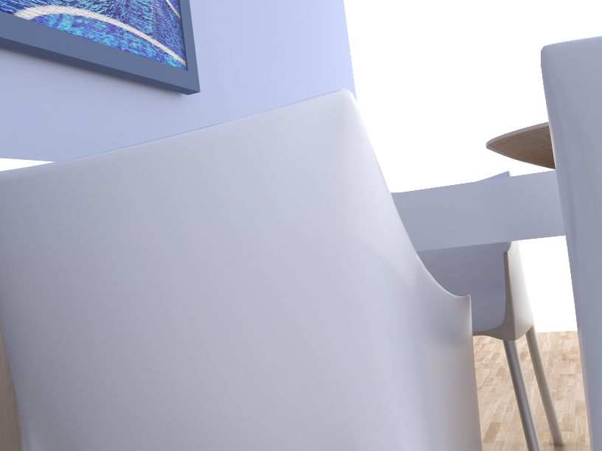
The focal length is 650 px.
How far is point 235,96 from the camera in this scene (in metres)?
2.52

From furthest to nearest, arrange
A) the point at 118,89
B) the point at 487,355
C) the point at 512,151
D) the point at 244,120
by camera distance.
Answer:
the point at 487,355 → the point at 118,89 → the point at 512,151 → the point at 244,120

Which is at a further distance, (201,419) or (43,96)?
(43,96)

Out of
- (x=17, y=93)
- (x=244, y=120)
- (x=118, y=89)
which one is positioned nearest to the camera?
(x=244, y=120)

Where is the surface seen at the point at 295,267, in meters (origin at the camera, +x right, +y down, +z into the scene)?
(0.00, 0.03, 0.51)

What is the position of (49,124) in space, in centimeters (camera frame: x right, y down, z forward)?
(-62, -25, 161)

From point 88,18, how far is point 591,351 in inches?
61.2

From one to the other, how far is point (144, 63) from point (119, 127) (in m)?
0.20

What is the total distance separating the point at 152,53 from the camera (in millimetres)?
1924

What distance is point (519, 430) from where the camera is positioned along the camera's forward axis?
2.05m

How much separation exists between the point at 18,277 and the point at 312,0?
3.12 meters

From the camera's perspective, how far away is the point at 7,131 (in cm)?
148

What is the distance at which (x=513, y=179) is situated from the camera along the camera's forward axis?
68cm

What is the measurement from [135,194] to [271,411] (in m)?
0.21

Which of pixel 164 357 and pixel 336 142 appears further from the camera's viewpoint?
pixel 164 357

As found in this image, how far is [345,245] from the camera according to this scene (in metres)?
0.51

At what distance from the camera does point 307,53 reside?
328 centimetres

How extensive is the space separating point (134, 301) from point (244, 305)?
9 cm

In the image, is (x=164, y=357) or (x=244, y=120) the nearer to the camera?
(x=244, y=120)

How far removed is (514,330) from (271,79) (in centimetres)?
170

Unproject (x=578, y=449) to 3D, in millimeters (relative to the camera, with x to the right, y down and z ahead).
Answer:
(766, 619, 1836)

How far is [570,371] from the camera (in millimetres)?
2679

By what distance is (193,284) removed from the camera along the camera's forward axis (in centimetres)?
52
